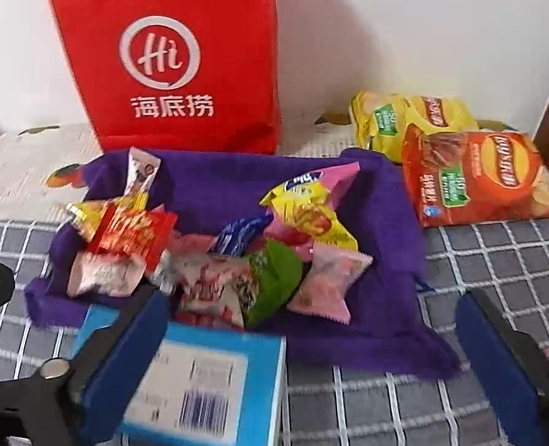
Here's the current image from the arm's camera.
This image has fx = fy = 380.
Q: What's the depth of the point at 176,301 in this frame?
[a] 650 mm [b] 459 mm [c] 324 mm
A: c
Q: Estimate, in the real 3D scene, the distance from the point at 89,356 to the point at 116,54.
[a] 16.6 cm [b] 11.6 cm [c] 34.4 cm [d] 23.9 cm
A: c
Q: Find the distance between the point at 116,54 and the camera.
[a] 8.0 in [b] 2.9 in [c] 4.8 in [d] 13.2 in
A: d
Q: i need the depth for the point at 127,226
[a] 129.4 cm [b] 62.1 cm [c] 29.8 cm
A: c
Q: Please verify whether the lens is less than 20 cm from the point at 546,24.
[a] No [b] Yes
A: a
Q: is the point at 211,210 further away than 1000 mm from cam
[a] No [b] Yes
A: a
